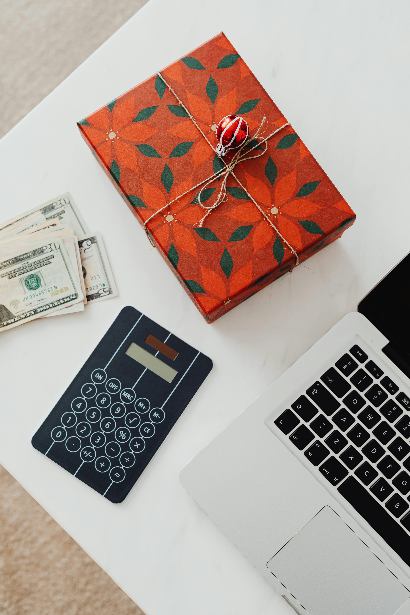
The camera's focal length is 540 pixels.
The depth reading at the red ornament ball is 43 centimetres.
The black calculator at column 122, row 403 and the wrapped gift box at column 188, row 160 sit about 23 centimetres from each other.
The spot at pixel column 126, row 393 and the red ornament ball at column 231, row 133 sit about 25 centimetres from each other.
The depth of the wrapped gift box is 46 centimetres.
